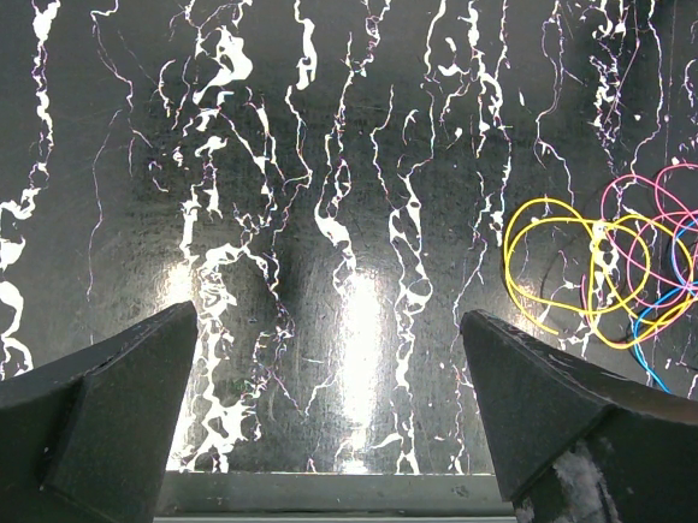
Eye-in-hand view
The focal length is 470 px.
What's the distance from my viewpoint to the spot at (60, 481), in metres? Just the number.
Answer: 0.075
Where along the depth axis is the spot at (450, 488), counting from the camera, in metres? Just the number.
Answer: 0.355
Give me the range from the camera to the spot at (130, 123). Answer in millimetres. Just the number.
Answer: 316
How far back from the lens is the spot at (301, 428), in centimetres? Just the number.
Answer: 33.3
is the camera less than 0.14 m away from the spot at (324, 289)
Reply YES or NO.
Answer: NO
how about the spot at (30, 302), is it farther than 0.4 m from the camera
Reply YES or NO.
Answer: NO
